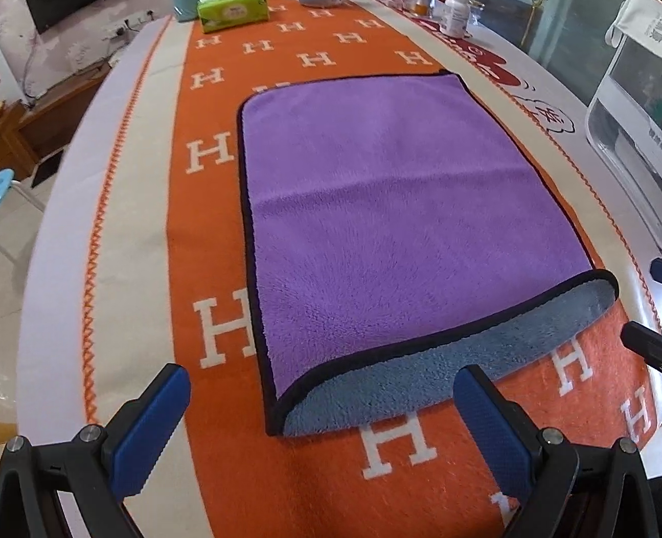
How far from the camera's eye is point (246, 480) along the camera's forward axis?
146 millimetres

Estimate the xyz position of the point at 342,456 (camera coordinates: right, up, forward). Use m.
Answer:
(0.007, -0.107, 0.156)

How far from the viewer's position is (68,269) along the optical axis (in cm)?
20.6

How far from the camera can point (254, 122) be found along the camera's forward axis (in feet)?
0.934

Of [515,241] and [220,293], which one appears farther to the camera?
[515,241]

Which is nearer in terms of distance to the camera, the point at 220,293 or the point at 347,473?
the point at 347,473

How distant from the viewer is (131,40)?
4.404 feet

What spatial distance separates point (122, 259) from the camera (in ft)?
0.698

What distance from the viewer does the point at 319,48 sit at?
390 mm

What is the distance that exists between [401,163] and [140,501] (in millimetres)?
325

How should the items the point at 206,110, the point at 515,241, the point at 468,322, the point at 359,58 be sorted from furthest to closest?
the point at 359,58
the point at 206,110
the point at 515,241
the point at 468,322

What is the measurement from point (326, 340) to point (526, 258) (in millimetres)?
172

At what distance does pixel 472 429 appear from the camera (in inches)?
3.62

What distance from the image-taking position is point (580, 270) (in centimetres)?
21.5

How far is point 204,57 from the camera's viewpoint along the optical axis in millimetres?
387

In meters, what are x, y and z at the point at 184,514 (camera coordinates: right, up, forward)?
(-0.087, -0.148, 0.131)

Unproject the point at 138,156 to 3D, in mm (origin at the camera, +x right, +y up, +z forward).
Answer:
(-201, 121, 272)

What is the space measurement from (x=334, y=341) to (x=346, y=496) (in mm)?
95

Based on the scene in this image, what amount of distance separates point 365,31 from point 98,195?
49.6 centimetres

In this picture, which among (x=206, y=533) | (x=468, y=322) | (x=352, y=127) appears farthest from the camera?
(x=352, y=127)

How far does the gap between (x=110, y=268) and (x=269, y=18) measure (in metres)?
0.565

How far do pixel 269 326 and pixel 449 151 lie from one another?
0.227m

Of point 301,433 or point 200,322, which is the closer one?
point 301,433
